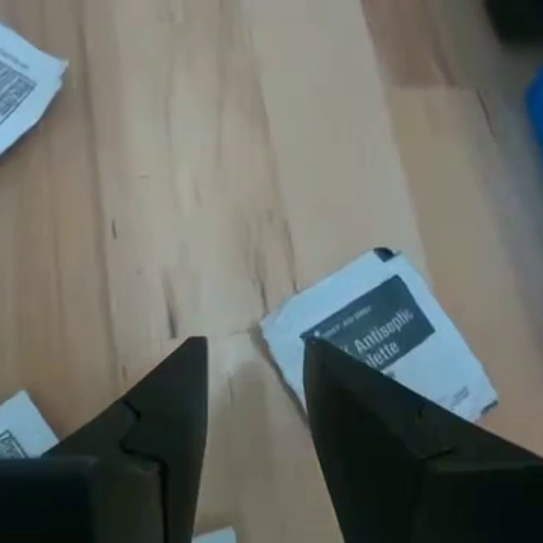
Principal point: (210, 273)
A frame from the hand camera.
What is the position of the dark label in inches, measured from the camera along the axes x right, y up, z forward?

[1.9, -0.6, 5.5]

